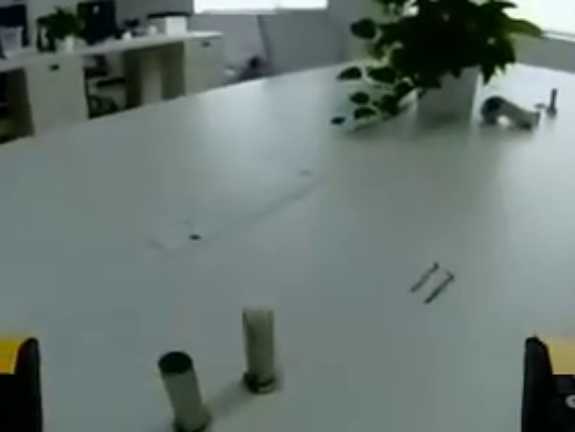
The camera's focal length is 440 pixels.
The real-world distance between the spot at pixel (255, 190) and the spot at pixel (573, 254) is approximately 0.41 m.
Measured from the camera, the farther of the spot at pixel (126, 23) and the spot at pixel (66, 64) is the spot at pixel (126, 23).
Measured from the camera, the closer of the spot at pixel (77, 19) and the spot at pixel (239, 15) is the spot at pixel (77, 19).
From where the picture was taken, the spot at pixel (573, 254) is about 0.42 m away.
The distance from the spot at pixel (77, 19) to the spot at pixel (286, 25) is 1.89 m.
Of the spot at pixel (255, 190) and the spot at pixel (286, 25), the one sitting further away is the spot at pixel (286, 25).
